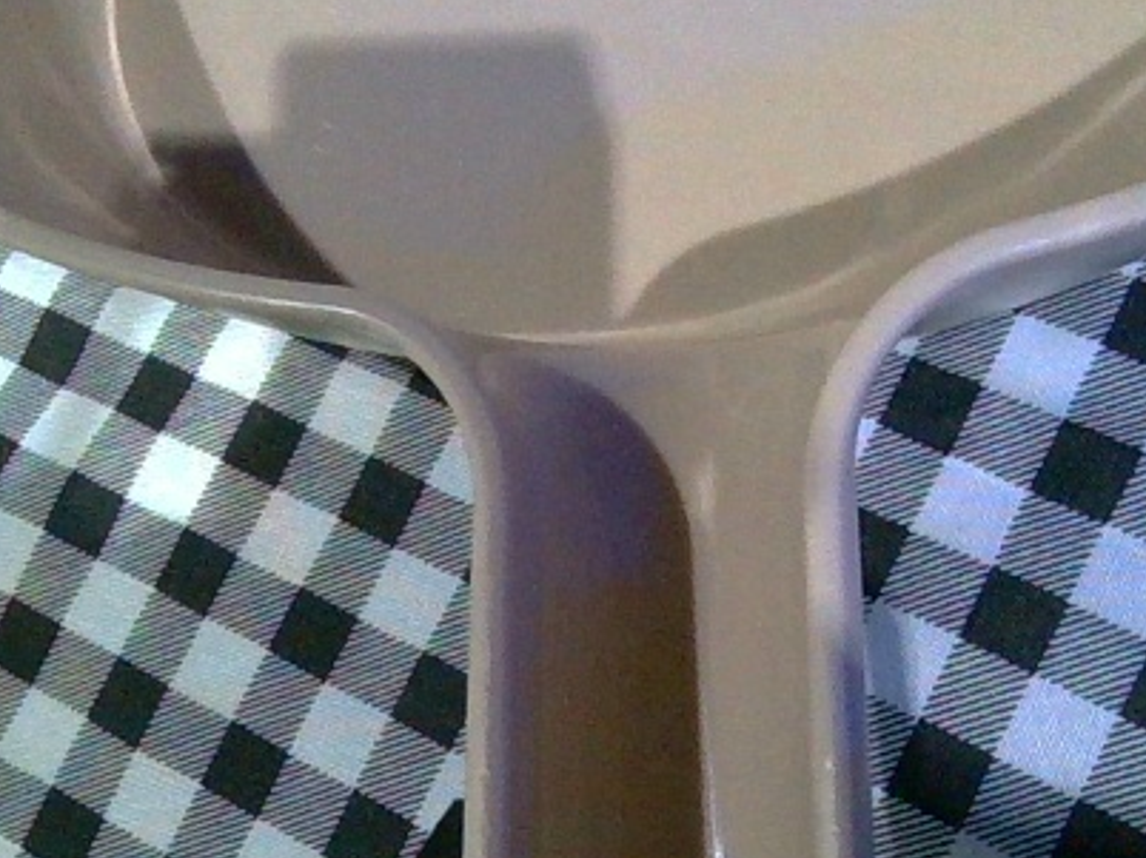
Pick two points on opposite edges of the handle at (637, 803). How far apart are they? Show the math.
Actual size ≈ 2.7 cm
Edges: (471, 806), (864, 801)
Apparent size = √((864 − 471)² + (806 − 801)²) = 393 px
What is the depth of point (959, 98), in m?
0.144
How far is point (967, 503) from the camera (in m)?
0.137
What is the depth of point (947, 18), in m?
0.146
